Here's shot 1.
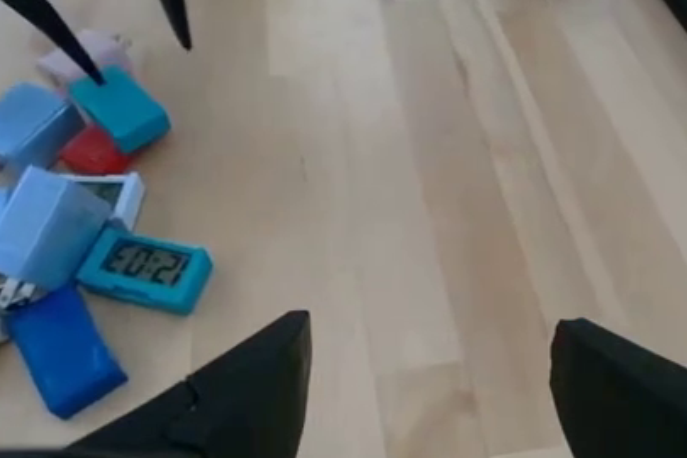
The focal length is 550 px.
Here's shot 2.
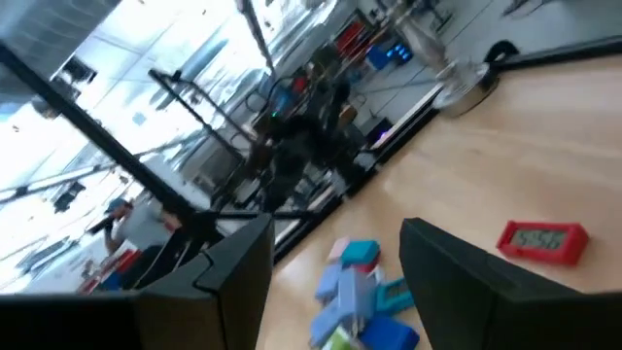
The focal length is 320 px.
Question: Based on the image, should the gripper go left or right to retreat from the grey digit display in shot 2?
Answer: left

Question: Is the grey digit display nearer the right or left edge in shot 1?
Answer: left

